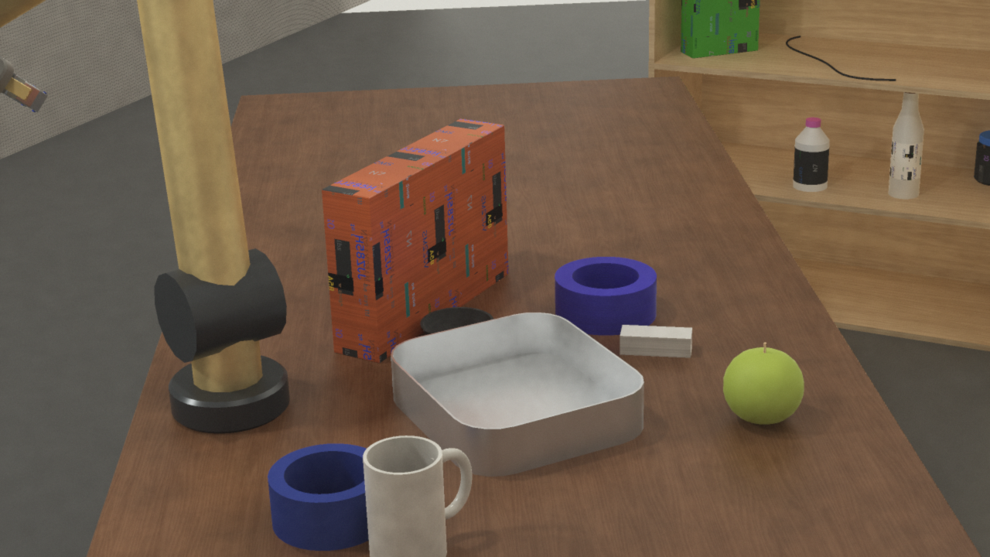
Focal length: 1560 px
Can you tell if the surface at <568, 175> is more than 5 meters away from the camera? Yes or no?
No.
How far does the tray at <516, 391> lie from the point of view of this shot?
About 1.61 meters.
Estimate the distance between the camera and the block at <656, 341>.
About 1.68 meters.
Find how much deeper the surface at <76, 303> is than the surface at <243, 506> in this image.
About 2.02 meters.
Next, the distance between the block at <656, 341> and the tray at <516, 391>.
About 0.17 meters.
